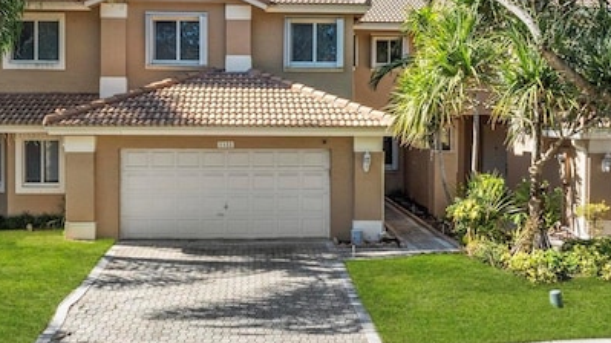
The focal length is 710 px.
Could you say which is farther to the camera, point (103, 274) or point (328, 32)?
point (328, 32)

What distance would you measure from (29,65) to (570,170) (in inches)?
618

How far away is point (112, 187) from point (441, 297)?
9315 mm

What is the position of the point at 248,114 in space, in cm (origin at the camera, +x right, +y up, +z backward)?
(-140, 142, -1754)

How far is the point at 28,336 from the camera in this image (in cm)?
1046

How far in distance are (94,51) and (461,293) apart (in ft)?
43.4

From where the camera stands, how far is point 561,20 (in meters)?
14.0

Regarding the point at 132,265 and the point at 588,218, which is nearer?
the point at 132,265

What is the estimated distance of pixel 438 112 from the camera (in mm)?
15507

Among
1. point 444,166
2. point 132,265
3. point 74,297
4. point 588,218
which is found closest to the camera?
point 74,297

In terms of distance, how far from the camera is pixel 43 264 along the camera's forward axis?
14931 mm

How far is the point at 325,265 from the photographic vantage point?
15529mm

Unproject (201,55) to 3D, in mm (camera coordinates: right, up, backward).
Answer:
(-3003, 3330, -20398)

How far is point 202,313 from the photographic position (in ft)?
39.0

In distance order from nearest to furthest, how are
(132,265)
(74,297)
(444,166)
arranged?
(74,297) < (132,265) < (444,166)

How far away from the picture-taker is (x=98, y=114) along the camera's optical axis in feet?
57.5

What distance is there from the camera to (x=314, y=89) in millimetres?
20459

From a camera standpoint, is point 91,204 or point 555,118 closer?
point 555,118

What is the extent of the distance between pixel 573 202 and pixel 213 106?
33.0 ft

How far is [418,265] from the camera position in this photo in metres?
15.2

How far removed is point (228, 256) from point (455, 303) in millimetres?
6156

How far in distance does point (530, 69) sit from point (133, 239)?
34.3 feet

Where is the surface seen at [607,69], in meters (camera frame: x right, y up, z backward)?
(5.34, 1.81, -12.77)
